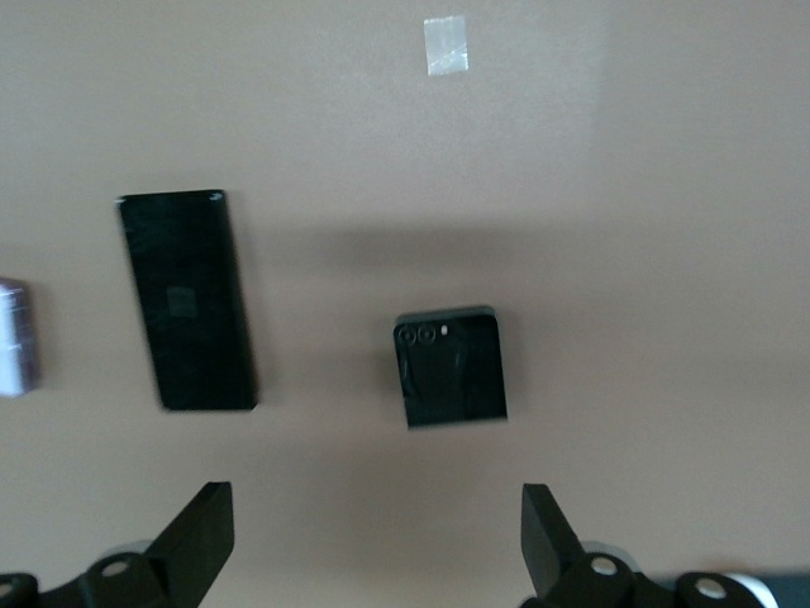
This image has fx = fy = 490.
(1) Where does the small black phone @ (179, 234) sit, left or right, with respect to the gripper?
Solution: left
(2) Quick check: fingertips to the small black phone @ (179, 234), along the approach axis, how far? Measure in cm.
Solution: about 16.8 cm
